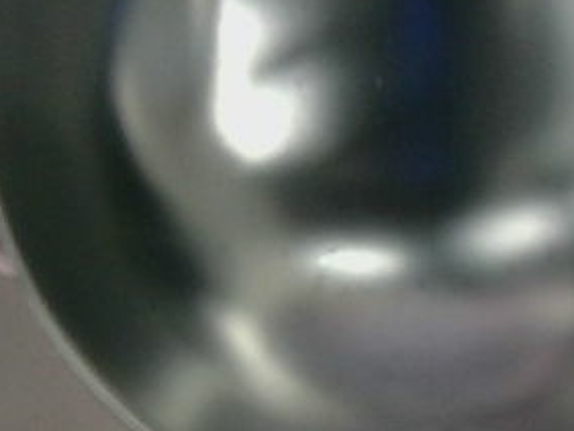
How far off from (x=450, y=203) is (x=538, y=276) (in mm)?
16

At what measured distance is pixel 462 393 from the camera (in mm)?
121

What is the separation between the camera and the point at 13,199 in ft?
0.391

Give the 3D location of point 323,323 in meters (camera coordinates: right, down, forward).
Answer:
(0.005, 0.014, 0.125)

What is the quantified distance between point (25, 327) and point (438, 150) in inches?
5.62

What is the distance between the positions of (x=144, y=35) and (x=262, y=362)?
4.6 centimetres

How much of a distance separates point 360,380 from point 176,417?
2.4 centimetres

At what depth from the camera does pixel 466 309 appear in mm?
126

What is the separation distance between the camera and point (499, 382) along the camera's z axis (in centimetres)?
12.2

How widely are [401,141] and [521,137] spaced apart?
1.6 cm

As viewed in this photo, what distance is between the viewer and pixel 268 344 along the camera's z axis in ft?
0.408

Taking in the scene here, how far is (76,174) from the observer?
123mm

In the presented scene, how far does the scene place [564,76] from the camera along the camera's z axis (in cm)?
12.8

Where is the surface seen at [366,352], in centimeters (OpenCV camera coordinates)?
(1.1, 1.8, 12.4)

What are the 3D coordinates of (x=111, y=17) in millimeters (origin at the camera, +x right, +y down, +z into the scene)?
(-23, -26, 127)

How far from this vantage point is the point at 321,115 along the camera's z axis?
13.1 centimetres

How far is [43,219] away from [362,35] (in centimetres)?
4.9

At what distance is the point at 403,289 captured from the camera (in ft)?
0.415
